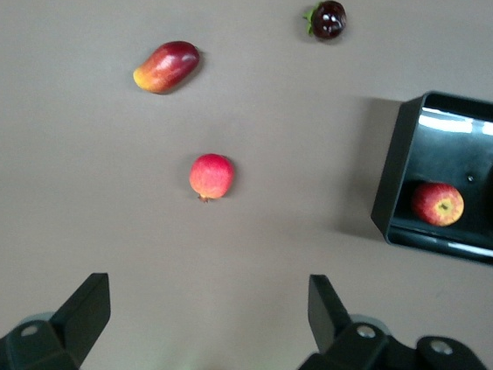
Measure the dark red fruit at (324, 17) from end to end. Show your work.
Real span ≈ 5.9 cm
Opposite edges: (320, 3), (332, 39)
Span in pixels = √((332 − 320)² + (39 − 3)²) = 38 px
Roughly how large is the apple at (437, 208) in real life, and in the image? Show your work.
Real span ≈ 7.3 cm
Opposite edges: (437, 182), (437, 226)
Span in pixels = 226 − 182 = 44 px
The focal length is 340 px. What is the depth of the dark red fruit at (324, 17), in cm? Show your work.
Distance = focal length × real span ÷ span in pixels = 340 × 5.9 ÷ 38 = 52.8 cm
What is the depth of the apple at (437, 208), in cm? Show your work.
Distance = focal length × real span ÷ span in pixels = 340 × 7.3 ÷ 44 = 56.4 cm
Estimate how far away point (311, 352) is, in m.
0.670
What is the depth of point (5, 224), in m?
0.694
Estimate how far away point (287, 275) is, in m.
0.654
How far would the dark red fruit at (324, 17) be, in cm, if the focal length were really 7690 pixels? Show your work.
Distance = focal length × real span ÷ span in pixels = 7690 × 5.9 ÷ 38 = 1194.0 cm
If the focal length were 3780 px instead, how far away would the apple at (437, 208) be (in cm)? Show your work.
Distance = focal length × real span ÷ span in pixels = 3780 × 7.3 ÷ 44 = 627.1 cm
